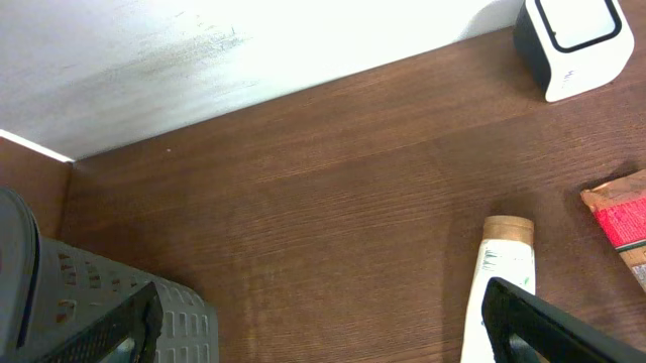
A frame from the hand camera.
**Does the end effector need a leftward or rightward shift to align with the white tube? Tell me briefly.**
right

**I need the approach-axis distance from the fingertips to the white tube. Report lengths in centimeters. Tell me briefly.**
Close to 19.5 centimeters.

